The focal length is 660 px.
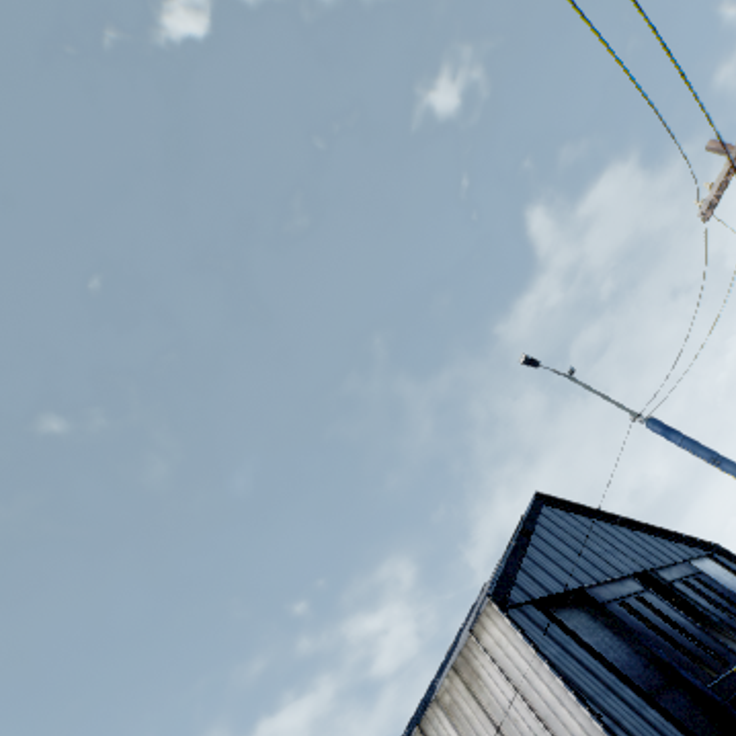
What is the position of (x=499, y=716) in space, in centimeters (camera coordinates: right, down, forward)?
(409, 1084, 1843)

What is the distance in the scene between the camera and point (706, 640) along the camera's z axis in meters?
23.5

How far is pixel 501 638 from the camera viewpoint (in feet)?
62.9

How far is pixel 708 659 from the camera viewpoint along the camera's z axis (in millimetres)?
22030

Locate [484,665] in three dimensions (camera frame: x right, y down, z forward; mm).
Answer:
(3788, 9627, 19428)

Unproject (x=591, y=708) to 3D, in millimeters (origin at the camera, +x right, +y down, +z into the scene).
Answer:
(6274, 9572, 16587)

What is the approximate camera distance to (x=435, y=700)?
2085 centimetres

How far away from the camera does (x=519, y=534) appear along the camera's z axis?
87.2ft

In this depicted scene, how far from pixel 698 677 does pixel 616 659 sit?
2828mm

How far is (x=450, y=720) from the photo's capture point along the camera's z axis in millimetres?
20056

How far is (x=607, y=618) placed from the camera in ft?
77.4

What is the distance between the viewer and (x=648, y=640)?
2166 cm

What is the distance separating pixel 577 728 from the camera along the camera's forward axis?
53.0 ft
